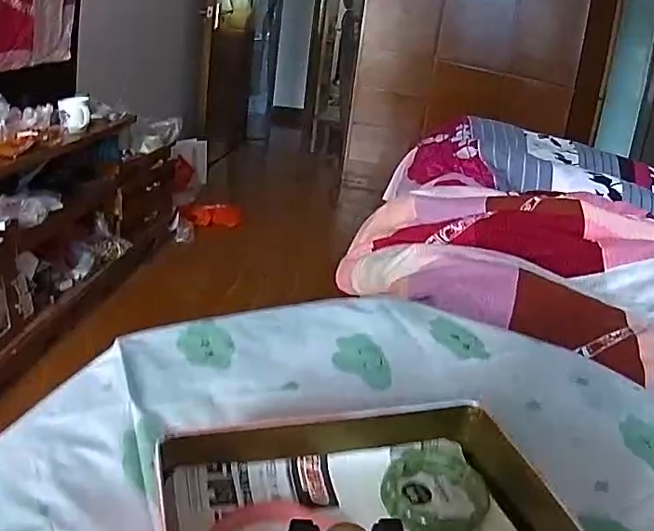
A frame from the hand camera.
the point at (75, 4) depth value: 1.68 m.
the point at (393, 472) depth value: 0.31 m.
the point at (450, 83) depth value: 2.99 m.
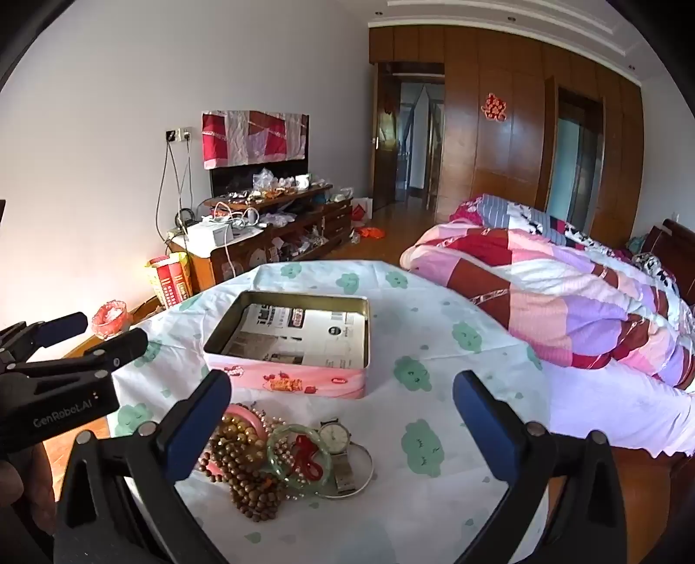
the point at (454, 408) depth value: 0.27 m.
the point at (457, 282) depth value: 0.63 m.
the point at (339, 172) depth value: 2.53 m.
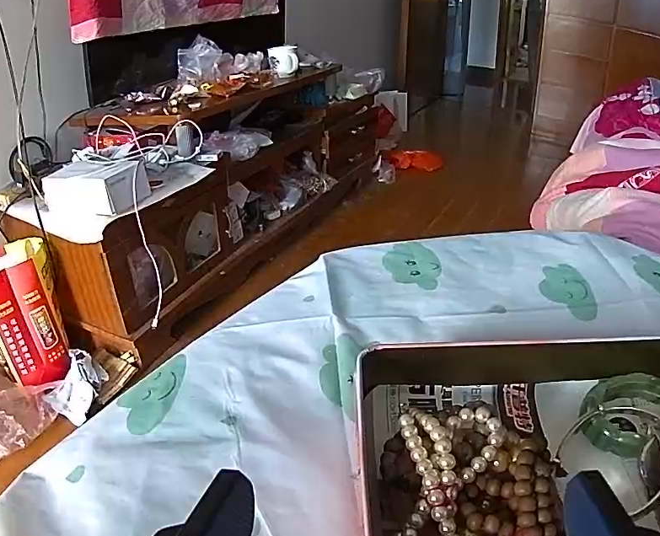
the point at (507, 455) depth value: 0.19 m.
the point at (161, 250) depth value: 1.19 m.
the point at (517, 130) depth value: 3.24 m.
